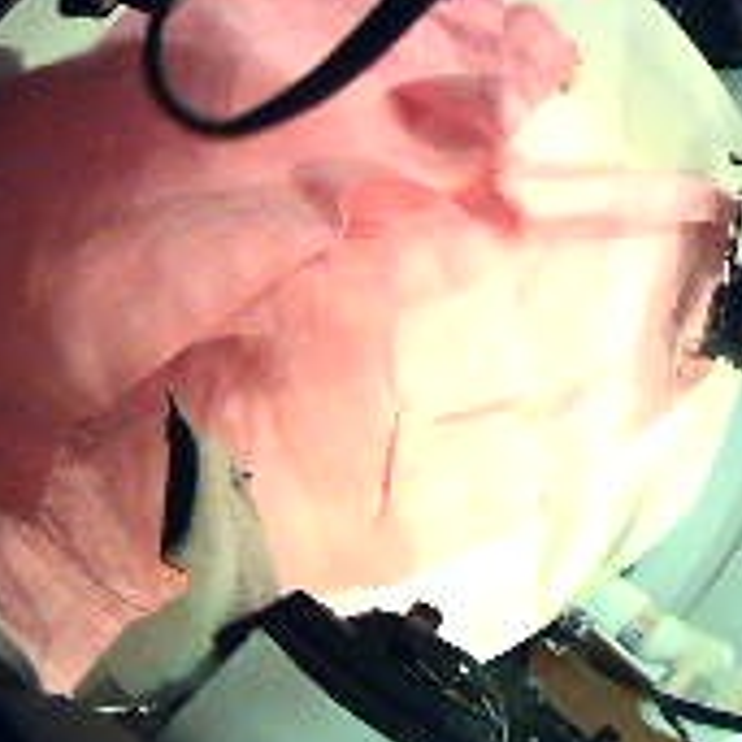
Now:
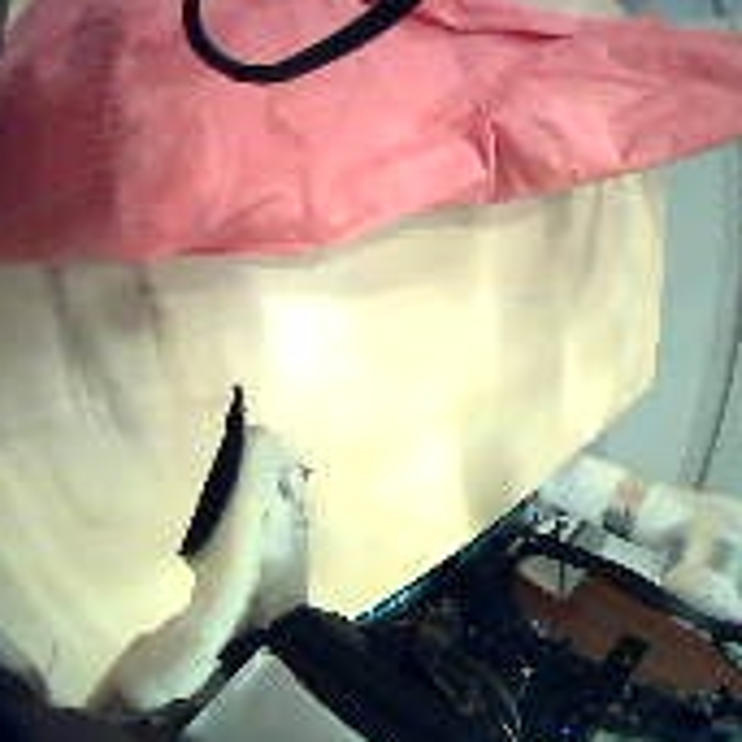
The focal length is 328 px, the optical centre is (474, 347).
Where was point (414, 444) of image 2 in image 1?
[505, 603]
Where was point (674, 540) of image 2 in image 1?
[668, 664]
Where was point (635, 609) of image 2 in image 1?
[622, 678]
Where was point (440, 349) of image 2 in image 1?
[543, 551]
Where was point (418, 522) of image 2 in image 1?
[489, 640]
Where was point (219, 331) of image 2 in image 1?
[406, 580]
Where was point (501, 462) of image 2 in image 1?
[556, 598]
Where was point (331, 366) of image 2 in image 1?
[472, 580]
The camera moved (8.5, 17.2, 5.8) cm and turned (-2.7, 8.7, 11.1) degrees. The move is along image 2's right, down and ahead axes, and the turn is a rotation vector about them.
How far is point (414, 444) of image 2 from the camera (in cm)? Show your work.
Match in image 1: (505, 603)
Lens distortion: too large to triangulate
Depth by eye ≈ 24.8 cm
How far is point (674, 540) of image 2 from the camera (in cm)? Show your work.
Match in image 1: (668, 664)
Lens distortion: too large to triangulate
Depth by eye ≈ 33.0 cm
